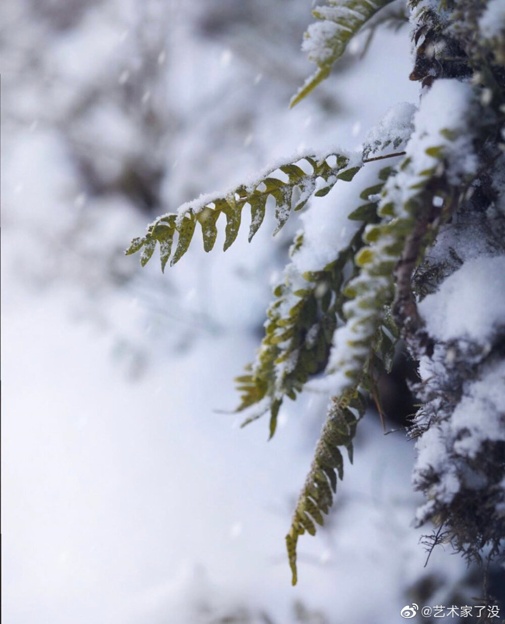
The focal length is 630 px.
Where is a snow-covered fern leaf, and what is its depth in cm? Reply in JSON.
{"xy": [388, 261], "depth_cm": 29.8}
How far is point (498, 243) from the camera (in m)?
0.365
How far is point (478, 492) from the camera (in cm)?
32.9
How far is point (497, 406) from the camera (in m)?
0.319
